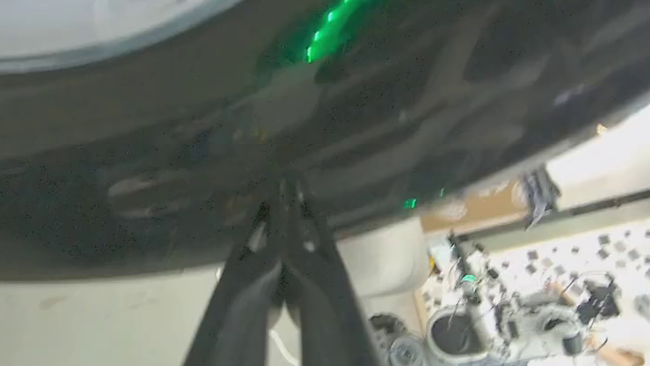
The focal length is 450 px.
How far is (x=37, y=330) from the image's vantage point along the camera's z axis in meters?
0.57

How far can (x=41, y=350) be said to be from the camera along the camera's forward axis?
565 millimetres

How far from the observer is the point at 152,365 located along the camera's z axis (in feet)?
2.50

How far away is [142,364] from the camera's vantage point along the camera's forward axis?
0.74 m

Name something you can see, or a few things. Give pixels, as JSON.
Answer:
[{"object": "glossy black door", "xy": [76, 153]}]
